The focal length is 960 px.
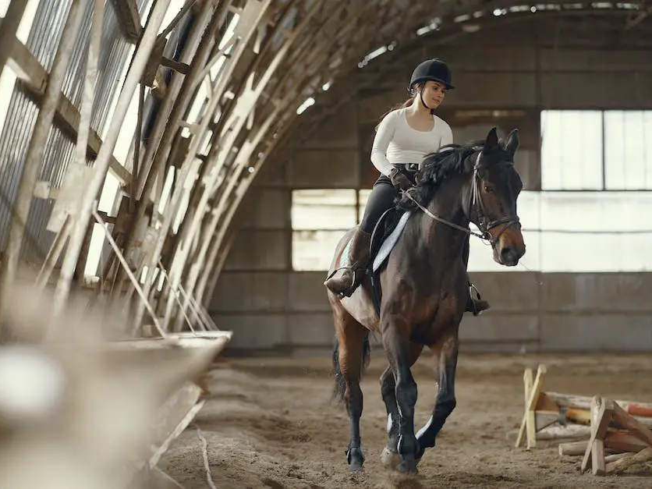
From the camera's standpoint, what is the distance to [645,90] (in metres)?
22.2

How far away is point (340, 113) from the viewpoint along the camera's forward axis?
72.0 ft

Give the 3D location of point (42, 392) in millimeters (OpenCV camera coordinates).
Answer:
(-740, 387, 2489)

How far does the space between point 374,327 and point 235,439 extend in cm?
228

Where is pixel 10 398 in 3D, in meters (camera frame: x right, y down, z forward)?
(-0.77, 0.38, 2.33)

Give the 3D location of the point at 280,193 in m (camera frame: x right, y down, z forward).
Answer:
(-1.04, -1.17, 21.75)

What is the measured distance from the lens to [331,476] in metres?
6.43

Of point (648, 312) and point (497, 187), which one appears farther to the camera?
point (648, 312)

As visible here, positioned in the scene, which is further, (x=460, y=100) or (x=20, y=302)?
(x=460, y=100)

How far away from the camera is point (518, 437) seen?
28.0ft

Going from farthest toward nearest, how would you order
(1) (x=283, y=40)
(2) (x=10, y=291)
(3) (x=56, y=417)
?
(1) (x=283, y=40) > (2) (x=10, y=291) > (3) (x=56, y=417)

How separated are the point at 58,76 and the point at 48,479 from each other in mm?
2674

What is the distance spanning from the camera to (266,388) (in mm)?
14646

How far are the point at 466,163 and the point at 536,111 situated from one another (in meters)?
16.6

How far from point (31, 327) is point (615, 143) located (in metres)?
18.3

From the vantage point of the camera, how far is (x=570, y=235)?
71.4 ft

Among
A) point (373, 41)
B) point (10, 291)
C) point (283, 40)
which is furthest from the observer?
point (373, 41)

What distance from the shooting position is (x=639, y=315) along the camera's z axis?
863 inches

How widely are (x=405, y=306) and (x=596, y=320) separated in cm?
1699

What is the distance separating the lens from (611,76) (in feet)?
73.2

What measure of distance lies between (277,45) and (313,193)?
7511mm

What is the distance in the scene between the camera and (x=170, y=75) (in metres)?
9.36

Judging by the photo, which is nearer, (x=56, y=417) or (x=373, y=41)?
(x=56, y=417)
